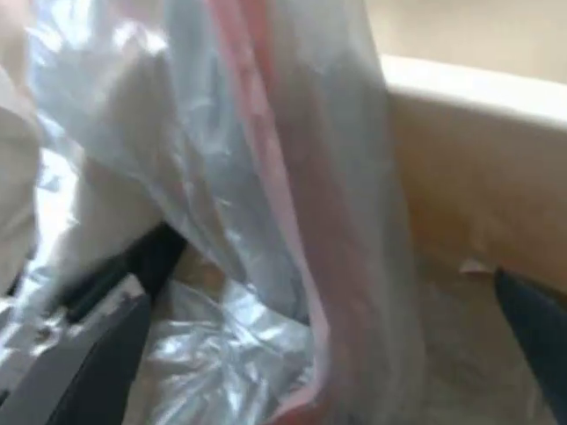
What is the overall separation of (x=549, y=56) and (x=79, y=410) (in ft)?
0.80

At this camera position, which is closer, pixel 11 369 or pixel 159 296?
pixel 11 369

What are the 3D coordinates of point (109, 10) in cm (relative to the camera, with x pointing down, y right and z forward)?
(-4.5, -5.1, 12.9)

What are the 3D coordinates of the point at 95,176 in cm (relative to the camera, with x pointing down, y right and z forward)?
(-0.9, -6.6, 15.1)

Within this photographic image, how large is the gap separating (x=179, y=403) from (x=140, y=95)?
3.21 inches

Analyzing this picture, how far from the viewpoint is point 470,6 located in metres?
0.23

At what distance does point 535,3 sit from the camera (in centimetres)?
21.2

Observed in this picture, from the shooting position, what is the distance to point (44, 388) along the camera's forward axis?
8.5 centimetres

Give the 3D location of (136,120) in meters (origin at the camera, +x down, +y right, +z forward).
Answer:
(-0.021, -0.046, 0.135)

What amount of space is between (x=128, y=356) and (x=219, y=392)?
4.6 centimetres

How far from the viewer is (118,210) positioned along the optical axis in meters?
0.16

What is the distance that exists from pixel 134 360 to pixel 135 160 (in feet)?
0.17

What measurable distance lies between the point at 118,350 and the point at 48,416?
0.03 meters

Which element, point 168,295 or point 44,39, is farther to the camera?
point 168,295

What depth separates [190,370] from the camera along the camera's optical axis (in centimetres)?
15.8

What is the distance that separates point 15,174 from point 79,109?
29.1 centimetres

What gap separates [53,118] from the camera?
14.5cm

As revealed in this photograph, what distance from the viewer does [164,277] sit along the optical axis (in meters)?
0.18

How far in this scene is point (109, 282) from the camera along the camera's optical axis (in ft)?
0.53

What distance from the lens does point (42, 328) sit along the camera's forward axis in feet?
0.49
